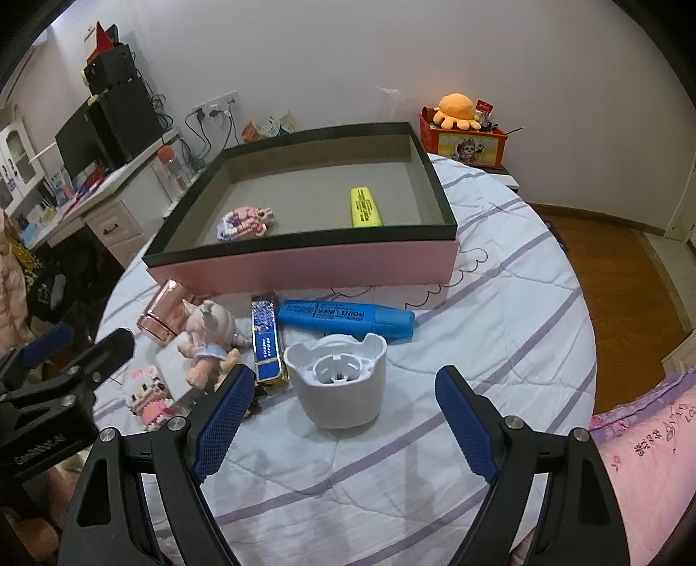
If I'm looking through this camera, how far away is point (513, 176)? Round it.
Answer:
111 cm.
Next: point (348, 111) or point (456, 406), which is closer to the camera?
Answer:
Point (456, 406).
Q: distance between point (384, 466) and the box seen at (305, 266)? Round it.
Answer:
15 cm.
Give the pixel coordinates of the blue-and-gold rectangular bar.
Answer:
(266, 340)
